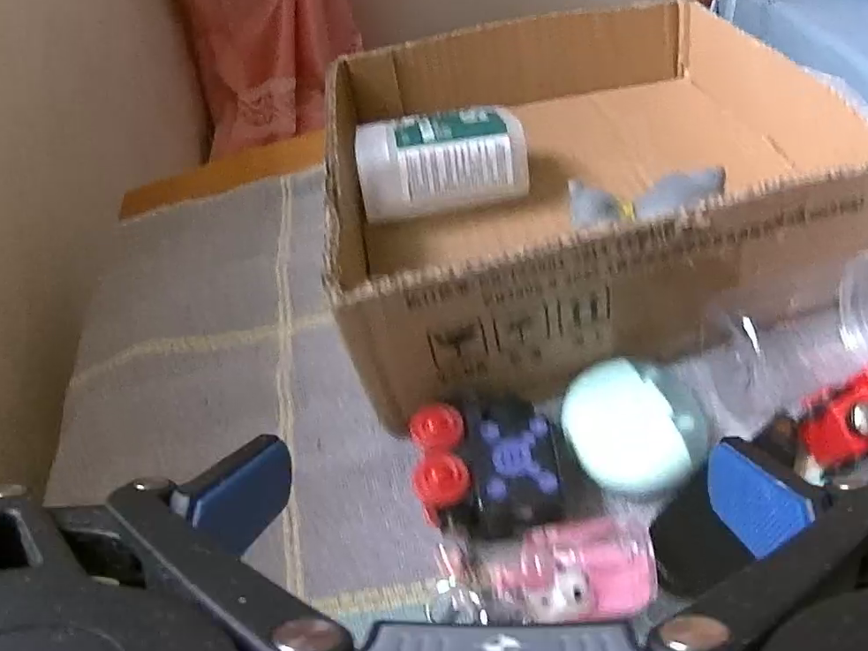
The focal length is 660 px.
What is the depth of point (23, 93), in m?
0.384
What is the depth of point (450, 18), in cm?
120.9
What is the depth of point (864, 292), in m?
0.255
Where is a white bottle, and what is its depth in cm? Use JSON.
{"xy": [442, 162], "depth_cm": 30.9}
